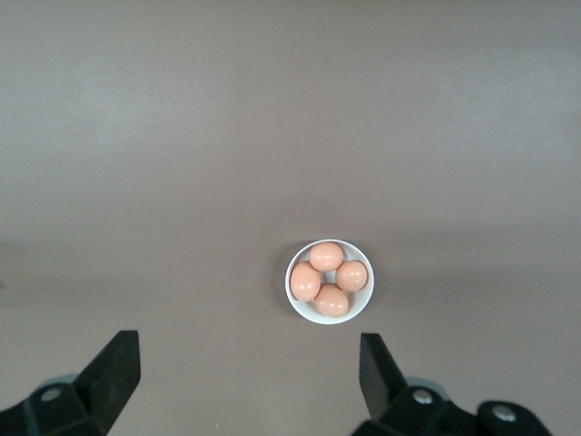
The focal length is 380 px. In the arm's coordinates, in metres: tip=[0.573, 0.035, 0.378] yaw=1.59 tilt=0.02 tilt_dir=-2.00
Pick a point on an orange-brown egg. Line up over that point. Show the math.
Orange-brown egg: at (305, 277)
Going straight down, the gripper lands at: (272, 217)
Error right in the picture ≈ 0.044 m
Error up in the picture ≈ -0.077 m
Picture right, in the arm's axes = (cos(yaw), sin(yaw)) = (cos(1.59), sin(1.59)) = (-0.019, 1.000)
Picture up, in the arm's axes = (-sin(yaw), cos(yaw)) = (-1.000, -0.019)
Move = error right × picture right + error up × picture up = 0.044 × (-0.019, 1.000) + (-0.077) × (-1.000, -0.019) = (0.076, 0.045) m
Target = tip + move = (0.573, 0.035) + (0.076, 0.045) = (0.649, 0.080) m
Length of the move = √(0.076² + 0.045²) = 0.088 m
Already lined up (within 0.02 m)? 0.088 ≥ 0.02, so no
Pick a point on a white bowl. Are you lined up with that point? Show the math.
White bowl: at (358, 299)
Going straight down, the gripper lands at: (272, 217)
Error right in the picture ≈ 0.118 m
Error up in the picture ≈ -0.112 m
Picture right, in the arm's axes = (cos(yaw), sin(yaw)) = (cos(1.59), sin(1.59)) = (-0.019, 1.000)
Picture up, in the arm's axes = (-sin(yaw), cos(yaw)) = (-1.000, -0.019)
Move = error right × picture right + error up × picture up = 0.118 × (-0.019, 1.000) + (-0.112) × (-1.000, -0.019) = (0.110, 0.120) m
Target = tip + move = (0.573, 0.035) + (0.110, 0.120) = (0.683, 0.155) m
Length of the move = √(0.110² + 0.120²) = 0.163 m
Lined up (within 0.02 m)? 0.163 ≥ 0.02, so no
